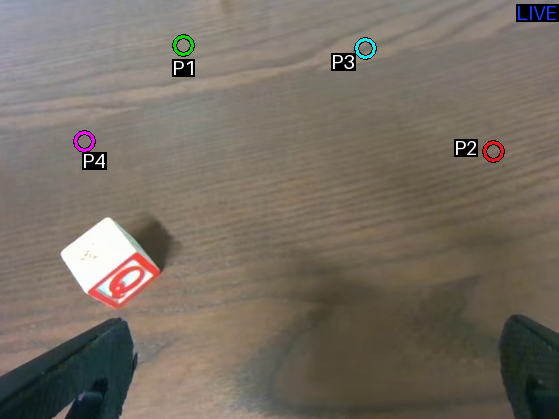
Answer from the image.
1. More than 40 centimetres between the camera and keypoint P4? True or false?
False
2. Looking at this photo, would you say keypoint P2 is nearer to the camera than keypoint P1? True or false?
True
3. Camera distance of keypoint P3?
29.0 centimetres
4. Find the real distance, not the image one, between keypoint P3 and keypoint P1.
15.5 centimetres
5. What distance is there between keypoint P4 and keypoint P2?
28.1 centimetres
